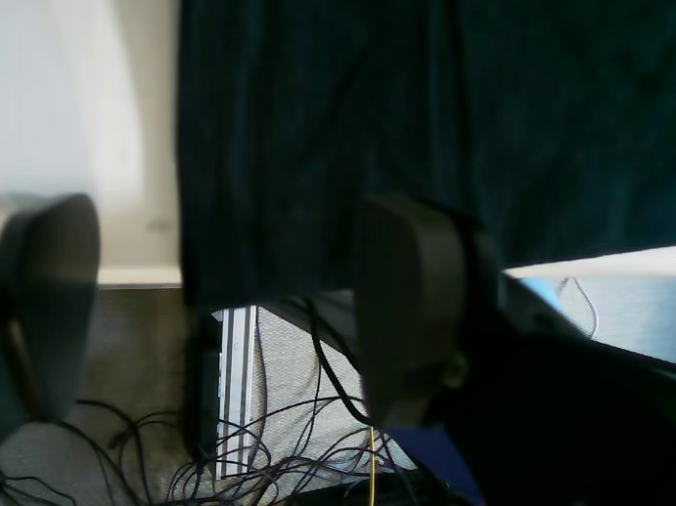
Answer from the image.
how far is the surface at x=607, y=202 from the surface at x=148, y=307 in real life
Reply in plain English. Roughly 76.9 cm.
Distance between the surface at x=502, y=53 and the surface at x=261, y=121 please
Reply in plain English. approx 7.3 cm
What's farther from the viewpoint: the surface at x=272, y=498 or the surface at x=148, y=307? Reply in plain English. The surface at x=272, y=498 is more distant.
